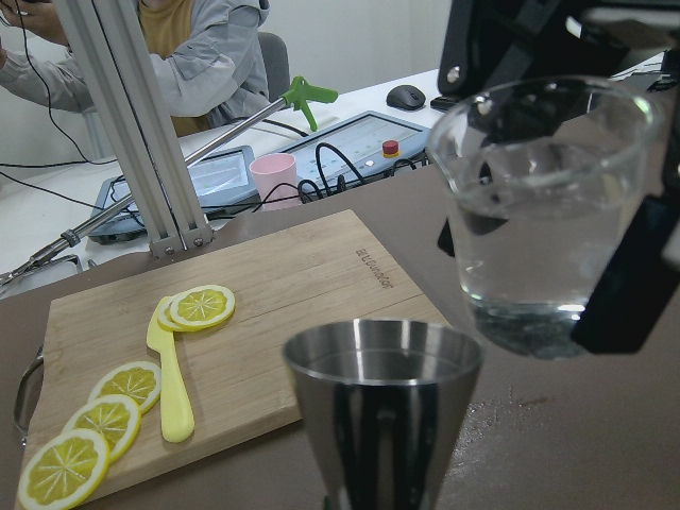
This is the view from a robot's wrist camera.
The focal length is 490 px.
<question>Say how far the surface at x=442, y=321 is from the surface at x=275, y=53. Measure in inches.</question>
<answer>roughly 51.3 in</answer>
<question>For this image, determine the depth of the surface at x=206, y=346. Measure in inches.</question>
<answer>roughly 16.2 in</answer>
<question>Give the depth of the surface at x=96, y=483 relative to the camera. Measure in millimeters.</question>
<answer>roughly 315 mm</answer>
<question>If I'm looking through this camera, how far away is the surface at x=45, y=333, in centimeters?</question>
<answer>roughly 48.4 cm</answer>
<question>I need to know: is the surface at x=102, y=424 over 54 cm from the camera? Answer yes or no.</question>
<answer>no</answer>
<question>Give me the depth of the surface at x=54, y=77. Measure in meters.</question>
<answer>roughly 1.133 m</answer>
